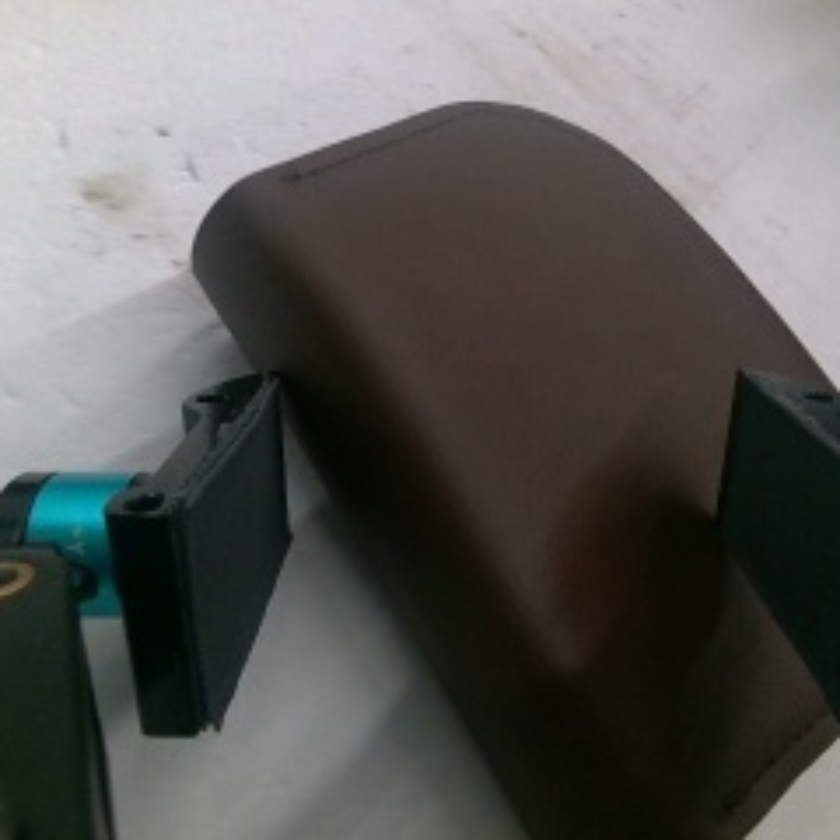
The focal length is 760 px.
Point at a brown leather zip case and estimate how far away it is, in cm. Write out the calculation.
Position in the image: (505, 323)
Edges: (390, 126), (785, 787)
Span in the image = √((785 - 390)² + (787 - 126)²) = 770 px
True span ≈ 10.2 cm
Depth = focal length · true span / span in the image = 760 · 10.2 / 770 = 10.1 cm
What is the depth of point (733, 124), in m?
0.221
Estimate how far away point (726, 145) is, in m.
0.212
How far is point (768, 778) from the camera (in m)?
0.089
